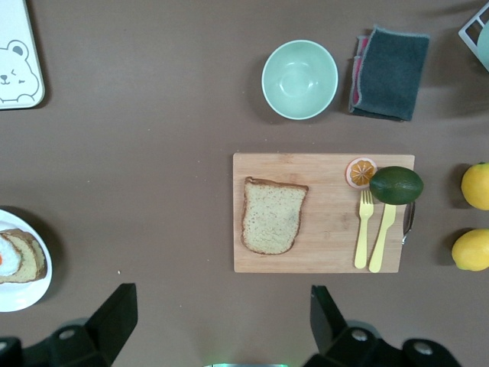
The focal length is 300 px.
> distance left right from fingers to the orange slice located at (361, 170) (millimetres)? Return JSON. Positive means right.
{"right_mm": 221}
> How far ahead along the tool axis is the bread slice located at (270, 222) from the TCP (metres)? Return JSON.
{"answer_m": 0.39}
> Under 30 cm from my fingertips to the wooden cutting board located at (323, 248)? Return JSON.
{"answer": false}
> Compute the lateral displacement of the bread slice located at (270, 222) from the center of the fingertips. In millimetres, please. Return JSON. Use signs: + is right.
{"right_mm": 61}
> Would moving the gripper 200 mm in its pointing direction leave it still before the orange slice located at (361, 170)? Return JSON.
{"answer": true}
